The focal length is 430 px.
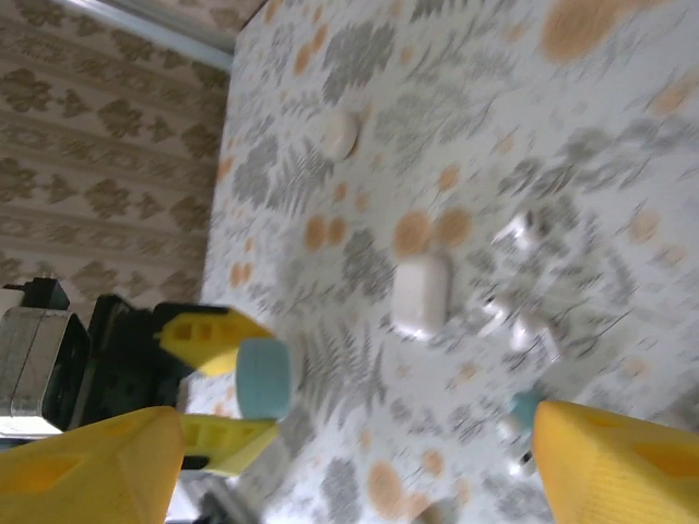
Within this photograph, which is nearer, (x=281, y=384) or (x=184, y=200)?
(x=281, y=384)

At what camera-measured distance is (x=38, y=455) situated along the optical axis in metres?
0.07

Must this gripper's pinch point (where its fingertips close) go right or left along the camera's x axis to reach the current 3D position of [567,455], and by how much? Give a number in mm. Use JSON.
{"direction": "right", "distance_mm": 40}

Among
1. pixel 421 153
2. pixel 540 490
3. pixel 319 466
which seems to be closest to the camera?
pixel 540 490

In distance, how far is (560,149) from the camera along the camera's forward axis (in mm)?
244

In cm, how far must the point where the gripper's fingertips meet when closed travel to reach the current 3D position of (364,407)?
27.4

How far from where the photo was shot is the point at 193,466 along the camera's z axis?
0.20 meters

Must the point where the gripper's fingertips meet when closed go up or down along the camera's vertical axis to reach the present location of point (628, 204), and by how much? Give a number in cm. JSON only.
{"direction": "up", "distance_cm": 6.4}

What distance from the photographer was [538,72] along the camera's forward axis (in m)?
0.26

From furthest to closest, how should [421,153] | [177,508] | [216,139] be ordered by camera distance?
[216,139], [177,508], [421,153]

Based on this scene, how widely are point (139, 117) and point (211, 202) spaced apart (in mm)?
192

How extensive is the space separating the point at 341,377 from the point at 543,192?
23.2 centimetres

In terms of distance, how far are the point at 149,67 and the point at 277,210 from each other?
0.46 m

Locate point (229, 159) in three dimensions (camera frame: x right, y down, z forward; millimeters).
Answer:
(-204, -169, 709)

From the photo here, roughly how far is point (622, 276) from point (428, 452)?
6.72 inches

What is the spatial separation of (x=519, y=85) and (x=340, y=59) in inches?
9.67

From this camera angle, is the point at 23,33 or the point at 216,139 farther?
the point at 216,139

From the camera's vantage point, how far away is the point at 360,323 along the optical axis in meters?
0.37

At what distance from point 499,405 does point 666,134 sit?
168 mm

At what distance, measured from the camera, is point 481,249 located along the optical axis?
28.0cm

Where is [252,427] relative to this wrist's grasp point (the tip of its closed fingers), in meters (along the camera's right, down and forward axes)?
(-0.050, 0.046, 0.116)

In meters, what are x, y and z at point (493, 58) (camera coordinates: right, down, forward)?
(0.097, -0.140, 0.292)

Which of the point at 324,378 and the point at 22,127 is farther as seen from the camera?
the point at 22,127

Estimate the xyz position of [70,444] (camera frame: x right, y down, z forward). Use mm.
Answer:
(-49, 32, 73)

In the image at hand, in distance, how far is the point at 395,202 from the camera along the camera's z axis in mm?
356

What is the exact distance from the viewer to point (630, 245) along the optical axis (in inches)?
8.20

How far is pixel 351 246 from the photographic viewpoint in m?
0.40
